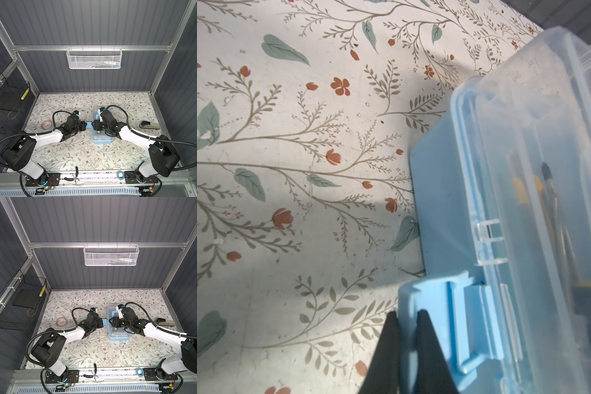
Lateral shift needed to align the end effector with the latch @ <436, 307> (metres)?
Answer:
0.015 m right
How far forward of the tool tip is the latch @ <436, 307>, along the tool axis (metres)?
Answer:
around 0.011 m
